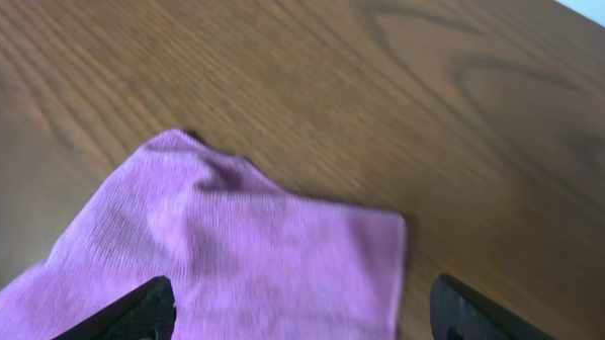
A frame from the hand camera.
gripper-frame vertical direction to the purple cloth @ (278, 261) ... Down
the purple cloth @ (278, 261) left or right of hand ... Left
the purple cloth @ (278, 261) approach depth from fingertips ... 4.1 inches
